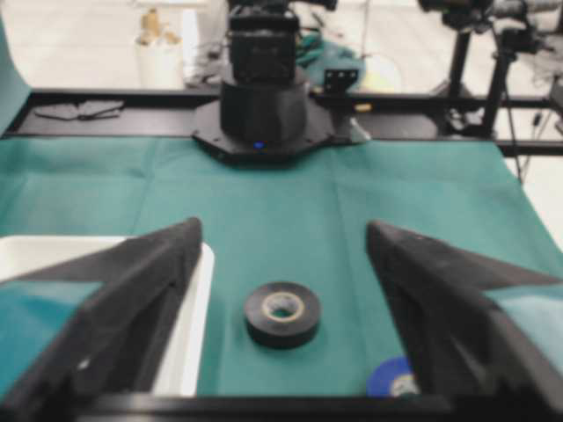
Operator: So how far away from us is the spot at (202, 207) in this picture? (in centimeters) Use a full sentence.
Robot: Looking through the camera, the spot at (202, 207) is about 67.9 cm away.
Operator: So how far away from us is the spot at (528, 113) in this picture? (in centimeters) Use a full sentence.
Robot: Looking through the camera, the spot at (528, 113) is about 96.7 cm away.
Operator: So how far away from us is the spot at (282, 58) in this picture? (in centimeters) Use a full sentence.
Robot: Looking through the camera, the spot at (282, 58) is about 72.5 cm away.
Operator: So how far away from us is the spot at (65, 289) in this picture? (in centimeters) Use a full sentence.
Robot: Looking through the camera, the spot at (65, 289) is about 10.0 cm away.
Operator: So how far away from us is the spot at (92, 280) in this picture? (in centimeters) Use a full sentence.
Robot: Looking through the camera, the spot at (92, 280) is about 10.7 cm away.
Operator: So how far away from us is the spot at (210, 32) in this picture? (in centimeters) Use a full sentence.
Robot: Looking through the camera, the spot at (210, 32) is about 265.0 cm away.
